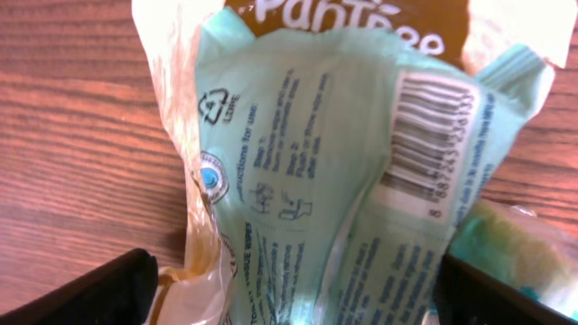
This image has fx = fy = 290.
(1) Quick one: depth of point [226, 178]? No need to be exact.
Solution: Somewhere near 4 inches.
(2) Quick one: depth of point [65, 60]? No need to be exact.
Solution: Somewhere near 5 inches.
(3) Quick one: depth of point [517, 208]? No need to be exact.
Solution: Somewhere near 5 inches.
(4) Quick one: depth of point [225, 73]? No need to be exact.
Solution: Somewhere near 4 inches.
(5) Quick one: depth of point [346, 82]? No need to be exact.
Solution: Somewhere near 3 inches.
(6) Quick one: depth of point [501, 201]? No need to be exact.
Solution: Somewhere near 5 inches.
